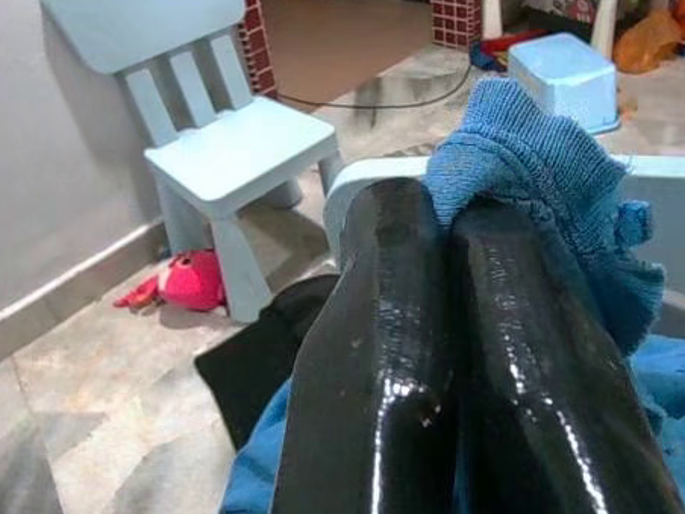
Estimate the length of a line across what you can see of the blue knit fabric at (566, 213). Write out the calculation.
Real span ≈ 4.3 cm
Edge pixels: (453, 135), (663, 281)
Span in the image = √((663 − 453)² + (281 − 135)²) = 256 px
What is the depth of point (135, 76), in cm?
116.8
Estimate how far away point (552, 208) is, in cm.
9.5
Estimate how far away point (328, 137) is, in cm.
119.7
